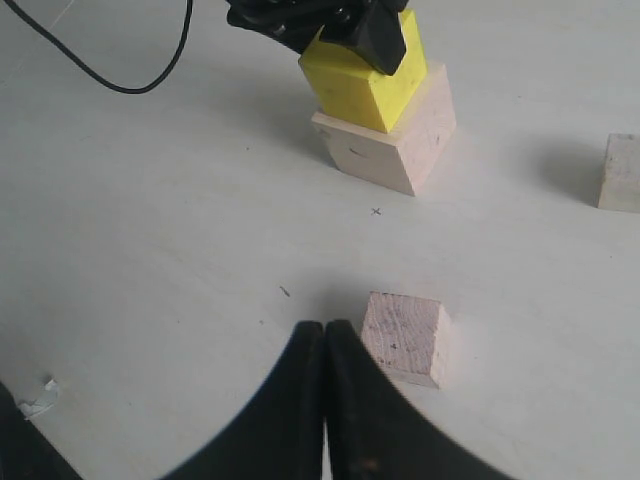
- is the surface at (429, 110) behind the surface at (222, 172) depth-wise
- no
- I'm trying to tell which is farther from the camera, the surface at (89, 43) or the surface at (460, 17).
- the surface at (89, 43)
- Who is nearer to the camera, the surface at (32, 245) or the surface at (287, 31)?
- the surface at (287, 31)
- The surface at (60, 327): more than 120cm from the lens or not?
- no
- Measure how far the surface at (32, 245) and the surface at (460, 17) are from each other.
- 54.1cm
